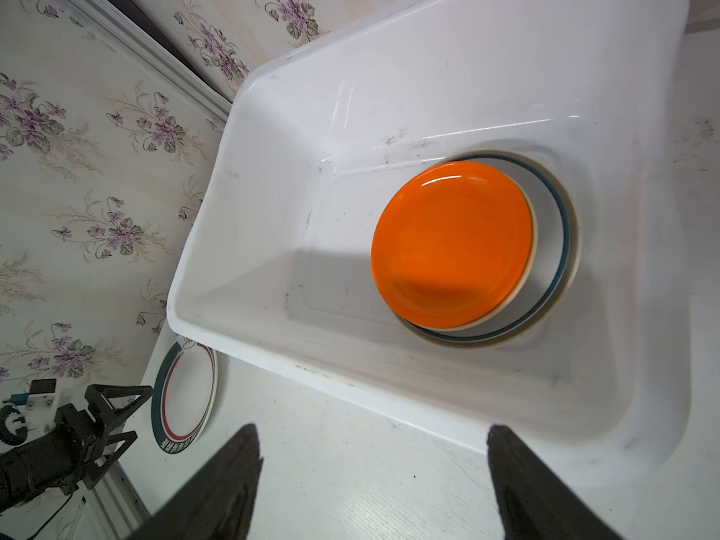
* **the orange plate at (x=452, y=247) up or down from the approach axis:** Down.
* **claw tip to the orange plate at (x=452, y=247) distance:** 8.6 in.
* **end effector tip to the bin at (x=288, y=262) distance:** 15.2 in.
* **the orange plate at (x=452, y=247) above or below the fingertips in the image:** Above.
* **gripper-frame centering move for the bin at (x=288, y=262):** Left: 4.8 in, then down: 4.3 in.
